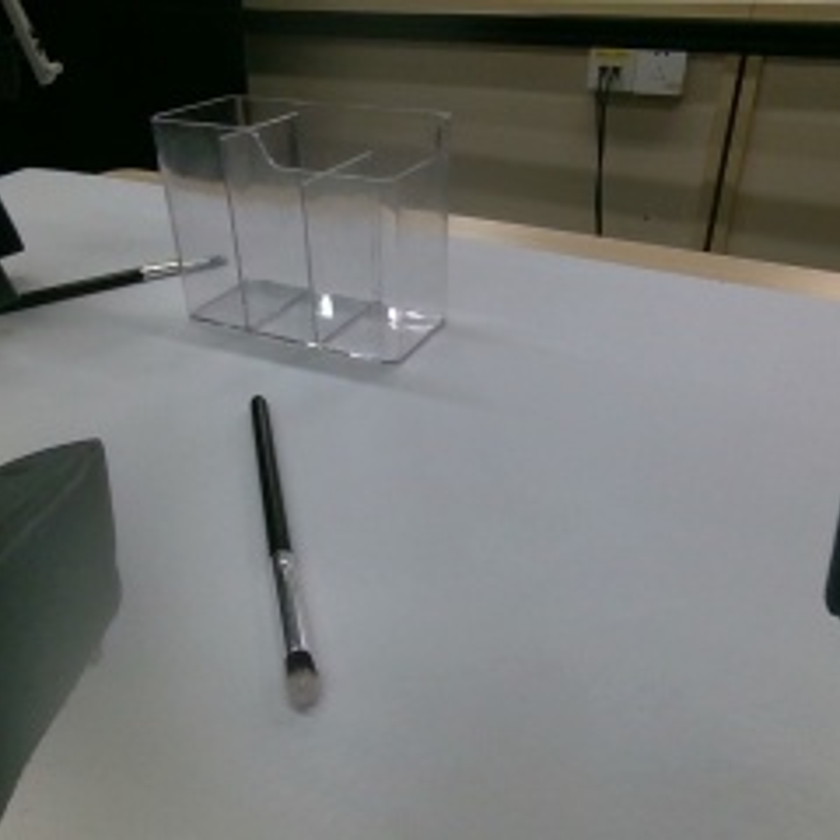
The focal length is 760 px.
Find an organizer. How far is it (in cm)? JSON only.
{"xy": [306, 183], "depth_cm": 31.8}
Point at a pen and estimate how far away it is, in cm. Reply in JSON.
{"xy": [306, 687], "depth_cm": 19.9}
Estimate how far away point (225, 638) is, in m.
0.21
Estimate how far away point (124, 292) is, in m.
0.43
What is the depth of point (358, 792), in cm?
17.4
